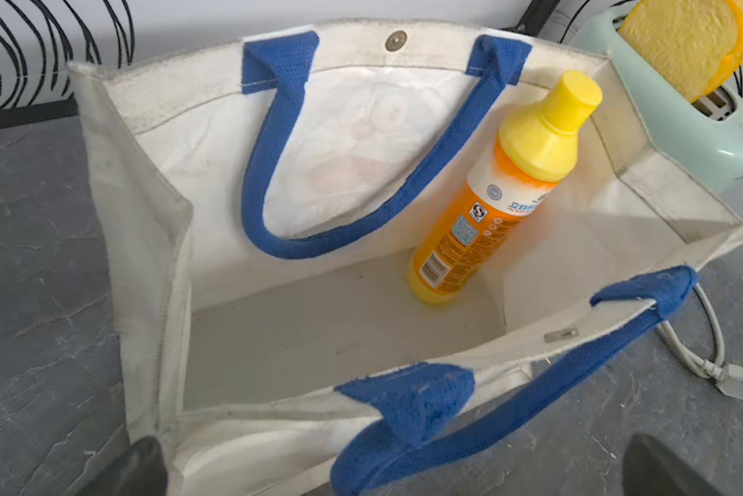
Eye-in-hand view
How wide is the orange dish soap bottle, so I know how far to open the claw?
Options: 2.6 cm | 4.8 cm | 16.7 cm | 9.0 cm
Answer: 4.8 cm
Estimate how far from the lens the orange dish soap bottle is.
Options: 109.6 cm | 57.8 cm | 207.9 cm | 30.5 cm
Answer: 30.5 cm
